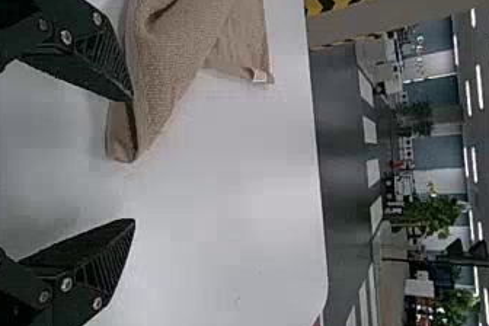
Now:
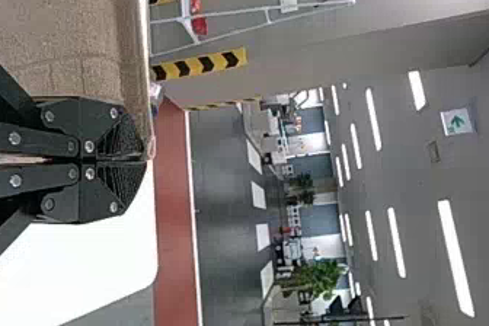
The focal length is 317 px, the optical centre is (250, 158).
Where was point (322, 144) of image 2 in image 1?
[447, 65]
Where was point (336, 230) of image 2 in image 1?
[458, 164]
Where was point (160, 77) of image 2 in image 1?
hidden
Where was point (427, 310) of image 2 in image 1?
out of view
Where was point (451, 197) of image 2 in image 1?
out of view
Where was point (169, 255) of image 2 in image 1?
hidden
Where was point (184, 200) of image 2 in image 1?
hidden
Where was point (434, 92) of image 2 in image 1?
out of view
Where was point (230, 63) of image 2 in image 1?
out of view
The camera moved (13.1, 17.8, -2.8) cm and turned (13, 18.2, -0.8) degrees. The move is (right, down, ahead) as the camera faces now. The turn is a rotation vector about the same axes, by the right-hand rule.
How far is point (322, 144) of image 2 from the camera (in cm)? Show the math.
Match in image 1: (447, 65)
Lens distortion: small
Corrected for the turn = (447, 65) rotated by (-13, -18.2, 0.8) degrees = (323, 148)
Parallax in y = 148 − 144 = 4 px, too small to triangulate
Depth by eye ≈ 1306.9 cm
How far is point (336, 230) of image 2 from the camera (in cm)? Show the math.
Match in image 1: (458, 164)
Lens distortion: small
Corrected for the turn = (458, 164) rotated by (-13, -18.2, 0.8) degrees = (338, 234)
Parallax in y = 234 − 230 = 4 px, too small to triangulate
Depth by eye ≈ 1308.3 cm
